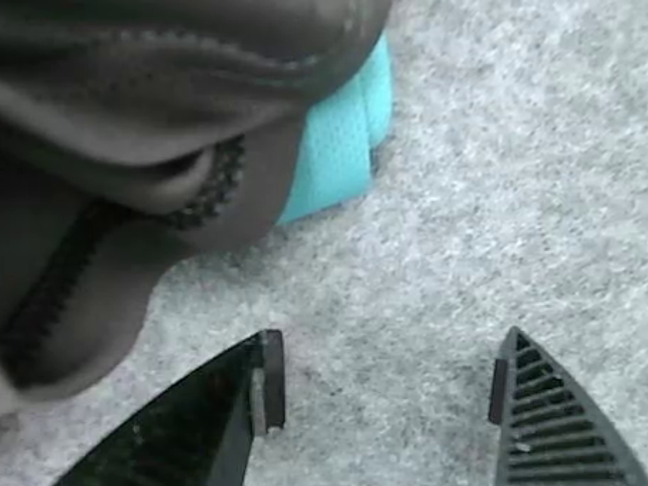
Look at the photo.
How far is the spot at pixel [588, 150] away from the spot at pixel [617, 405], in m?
About 0.055 m, straight-line.
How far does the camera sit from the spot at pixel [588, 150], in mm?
Somewhere near 133 mm.
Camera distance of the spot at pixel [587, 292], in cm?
The spot at pixel [587, 292] sits about 13.7 cm away.
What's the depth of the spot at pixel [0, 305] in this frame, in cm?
The spot at pixel [0, 305] sits about 8.8 cm away.
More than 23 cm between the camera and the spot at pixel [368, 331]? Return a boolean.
False
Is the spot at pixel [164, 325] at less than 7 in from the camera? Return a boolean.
True
